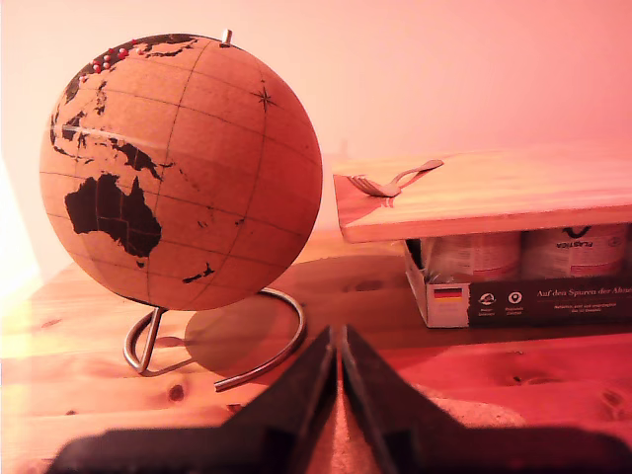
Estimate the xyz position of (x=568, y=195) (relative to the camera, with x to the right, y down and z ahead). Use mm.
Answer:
(196, -42, 366)

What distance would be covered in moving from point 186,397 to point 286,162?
231 millimetres

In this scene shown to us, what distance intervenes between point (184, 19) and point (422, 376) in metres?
0.631

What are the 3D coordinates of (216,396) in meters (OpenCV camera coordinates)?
(-0.099, 0.136, 0.403)

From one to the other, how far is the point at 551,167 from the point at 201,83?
0.332 m

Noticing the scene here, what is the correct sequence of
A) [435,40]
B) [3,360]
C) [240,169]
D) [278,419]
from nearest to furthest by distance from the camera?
1. [278,419]
2. [240,169]
3. [3,360]
4. [435,40]

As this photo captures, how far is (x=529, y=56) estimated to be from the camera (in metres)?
0.688

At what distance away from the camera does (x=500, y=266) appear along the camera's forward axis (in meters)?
0.436

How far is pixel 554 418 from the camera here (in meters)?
0.331

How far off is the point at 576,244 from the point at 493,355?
0.133 meters

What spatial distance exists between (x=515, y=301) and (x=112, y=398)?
399mm

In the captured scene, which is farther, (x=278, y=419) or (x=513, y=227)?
(x=513, y=227)

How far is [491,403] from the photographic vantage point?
1.157ft

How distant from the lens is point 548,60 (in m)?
0.689

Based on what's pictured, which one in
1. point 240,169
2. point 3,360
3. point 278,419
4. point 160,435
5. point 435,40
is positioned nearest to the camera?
point 160,435

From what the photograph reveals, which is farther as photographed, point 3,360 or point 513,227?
point 3,360

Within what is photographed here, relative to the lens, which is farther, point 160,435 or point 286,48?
point 286,48

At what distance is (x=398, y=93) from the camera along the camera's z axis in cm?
72.0

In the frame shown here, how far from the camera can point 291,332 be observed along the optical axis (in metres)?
0.483

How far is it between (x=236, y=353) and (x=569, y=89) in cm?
64.1

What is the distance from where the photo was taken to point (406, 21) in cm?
67.6

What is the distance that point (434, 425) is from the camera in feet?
0.254

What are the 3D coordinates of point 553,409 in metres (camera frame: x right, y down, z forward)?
(0.170, 0.123, 0.339)
